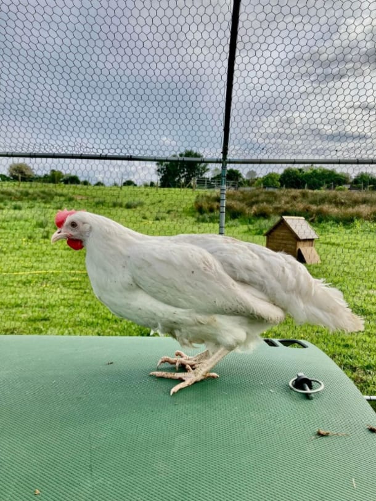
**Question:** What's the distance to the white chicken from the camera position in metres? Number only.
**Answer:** 0.57

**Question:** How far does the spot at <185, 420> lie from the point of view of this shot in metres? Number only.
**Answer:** 0.55

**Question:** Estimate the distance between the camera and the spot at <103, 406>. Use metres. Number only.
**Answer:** 0.57

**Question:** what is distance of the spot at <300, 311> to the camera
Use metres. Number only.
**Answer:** 0.61

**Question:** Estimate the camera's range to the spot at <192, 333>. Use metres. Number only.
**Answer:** 0.59

